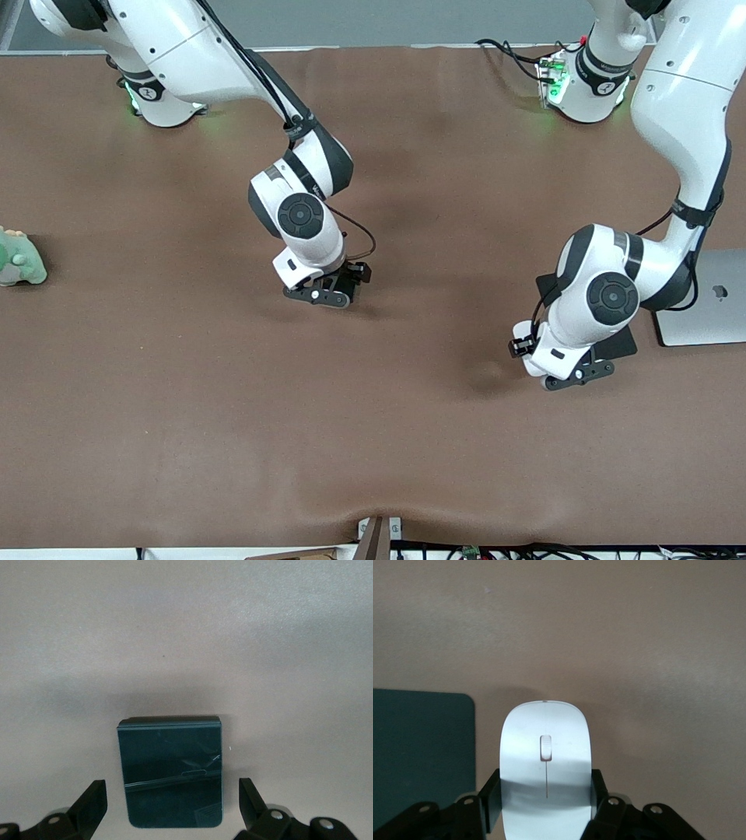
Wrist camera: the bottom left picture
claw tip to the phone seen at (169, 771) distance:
0.5 inches
